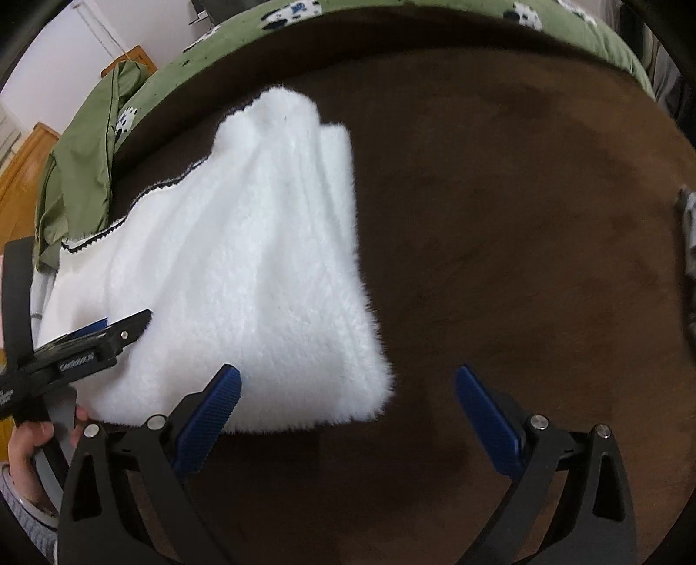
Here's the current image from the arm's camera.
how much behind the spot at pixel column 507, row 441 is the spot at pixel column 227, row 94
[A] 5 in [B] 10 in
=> [B] 10 in
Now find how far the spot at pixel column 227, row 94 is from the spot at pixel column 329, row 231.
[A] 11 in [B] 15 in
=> [B] 15 in
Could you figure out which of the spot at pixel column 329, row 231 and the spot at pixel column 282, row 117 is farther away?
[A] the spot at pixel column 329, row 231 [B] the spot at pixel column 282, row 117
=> [B] the spot at pixel column 282, row 117
